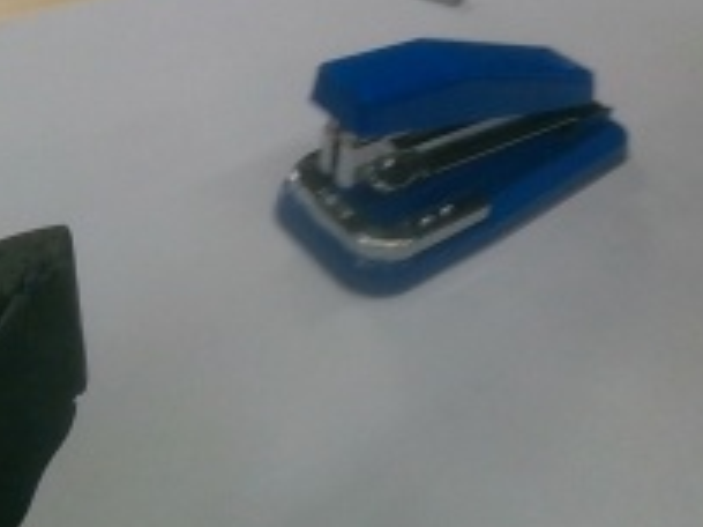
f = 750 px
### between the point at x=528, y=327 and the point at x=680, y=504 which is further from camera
point at x=528, y=327

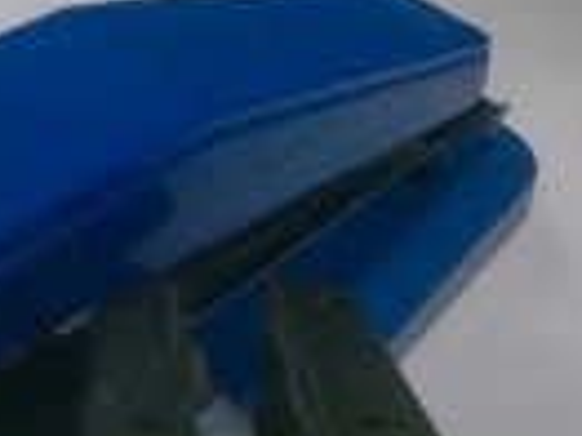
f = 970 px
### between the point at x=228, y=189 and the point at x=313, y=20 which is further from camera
point at x=313, y=20

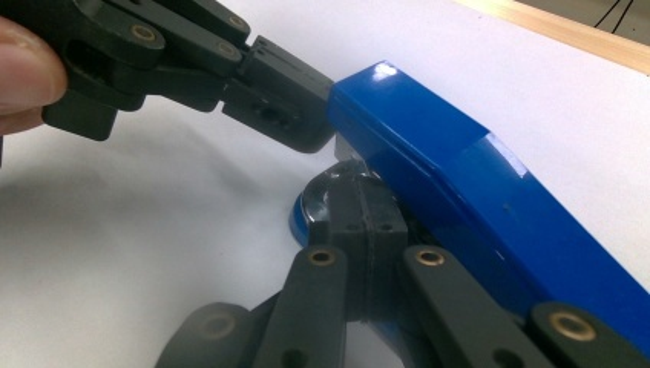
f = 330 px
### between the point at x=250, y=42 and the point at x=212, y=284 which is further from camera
point at x=250, y=42

